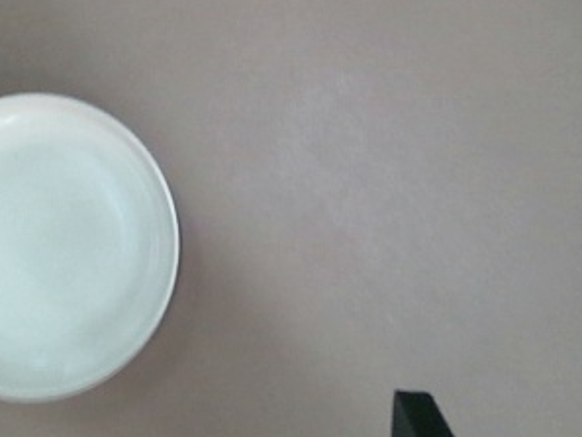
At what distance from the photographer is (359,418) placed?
0.520 metres

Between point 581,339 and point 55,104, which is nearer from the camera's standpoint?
point 55,104

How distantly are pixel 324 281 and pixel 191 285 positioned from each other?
0.293 ft

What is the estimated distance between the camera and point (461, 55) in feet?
1.695

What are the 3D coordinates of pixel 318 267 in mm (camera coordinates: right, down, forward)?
(17, 32, 518)

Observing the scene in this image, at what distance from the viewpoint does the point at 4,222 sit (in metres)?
0.506

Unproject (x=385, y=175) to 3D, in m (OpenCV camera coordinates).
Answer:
(0.062, -0.030, 0.517)

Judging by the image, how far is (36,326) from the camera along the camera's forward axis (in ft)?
1.668

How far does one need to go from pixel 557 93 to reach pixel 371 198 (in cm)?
14.4

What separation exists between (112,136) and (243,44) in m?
0.110

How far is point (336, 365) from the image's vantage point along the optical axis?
0.519 metres

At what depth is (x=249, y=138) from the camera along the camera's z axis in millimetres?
515

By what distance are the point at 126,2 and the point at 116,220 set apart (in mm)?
151

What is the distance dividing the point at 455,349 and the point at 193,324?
17.4cm

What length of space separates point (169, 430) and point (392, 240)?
195mm

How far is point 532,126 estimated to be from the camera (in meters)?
0.519

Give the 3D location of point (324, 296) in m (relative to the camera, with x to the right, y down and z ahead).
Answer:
(0.021, 0.051, 0.518)

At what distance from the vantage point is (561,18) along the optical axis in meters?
0.518

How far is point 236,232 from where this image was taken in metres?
0.516
